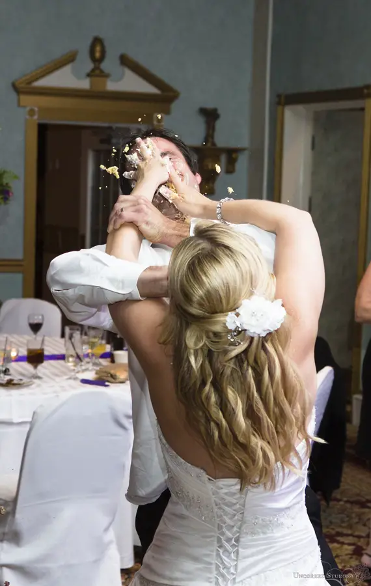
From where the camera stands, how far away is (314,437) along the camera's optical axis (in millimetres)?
1349

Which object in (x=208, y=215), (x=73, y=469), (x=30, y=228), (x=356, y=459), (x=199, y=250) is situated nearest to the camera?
(x=199, y=250)

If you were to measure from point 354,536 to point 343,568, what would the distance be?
42 centimetres

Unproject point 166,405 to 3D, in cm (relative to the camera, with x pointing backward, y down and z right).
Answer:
(-137, 19, -3)

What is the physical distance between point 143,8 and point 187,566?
604cm

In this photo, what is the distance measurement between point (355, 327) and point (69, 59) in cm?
317

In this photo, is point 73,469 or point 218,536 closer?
point 218,536

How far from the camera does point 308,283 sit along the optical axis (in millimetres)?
1361

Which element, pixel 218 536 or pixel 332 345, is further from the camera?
pixel 332 345

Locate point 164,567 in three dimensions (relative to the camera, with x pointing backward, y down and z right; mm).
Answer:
(-1448, 499, -37)

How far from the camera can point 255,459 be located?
1.27 m

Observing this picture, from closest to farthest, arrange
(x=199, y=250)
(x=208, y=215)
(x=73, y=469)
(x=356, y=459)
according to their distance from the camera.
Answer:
(x=199, y=250), (x=208, y=215), (x=73, y=469), (x=356, y=459)

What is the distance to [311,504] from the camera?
2.66 meters

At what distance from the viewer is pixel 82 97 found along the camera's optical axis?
6.64 meters

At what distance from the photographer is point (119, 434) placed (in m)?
2.50

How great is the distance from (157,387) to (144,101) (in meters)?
5.69

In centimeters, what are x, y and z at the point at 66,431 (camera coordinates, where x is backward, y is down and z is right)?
(-242, 42, -36)

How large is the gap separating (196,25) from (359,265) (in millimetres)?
2567

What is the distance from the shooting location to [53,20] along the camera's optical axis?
257 inches

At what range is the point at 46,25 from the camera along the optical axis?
6523 mm

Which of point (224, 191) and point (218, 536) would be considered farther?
point (224, 191)

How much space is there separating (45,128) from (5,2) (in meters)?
1.05

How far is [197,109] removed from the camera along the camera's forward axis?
272 inches
